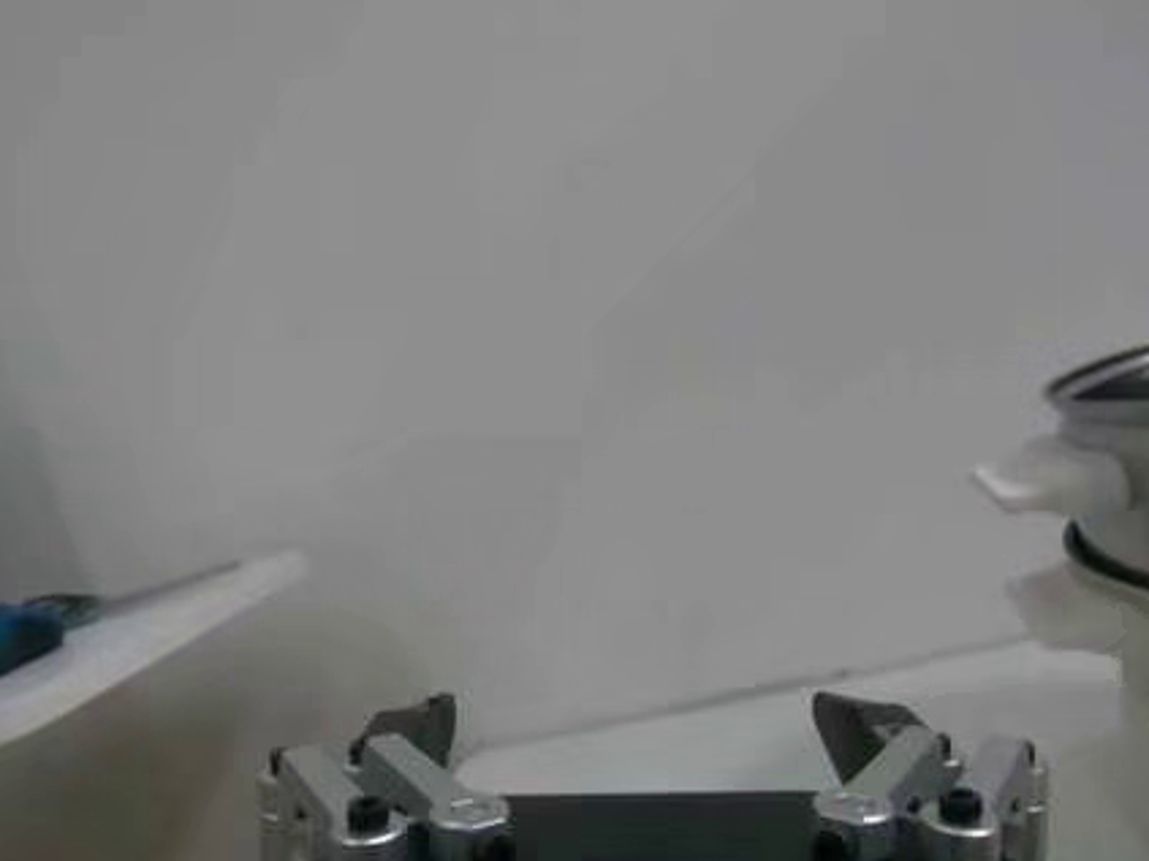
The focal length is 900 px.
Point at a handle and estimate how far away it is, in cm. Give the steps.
Location: (1060, 479)
Opposite edges: (973, 476), (1125, 476)
Size in the image = 1125 - 973 = 152 px
Physical size ~ 6.2 cm
Distance = focal length * physical size / size in the image = 900 * 6.2 / 152 = 36.7 cm
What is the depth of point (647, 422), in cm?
71.2
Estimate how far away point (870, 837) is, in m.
0.159
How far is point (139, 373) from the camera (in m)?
0.777
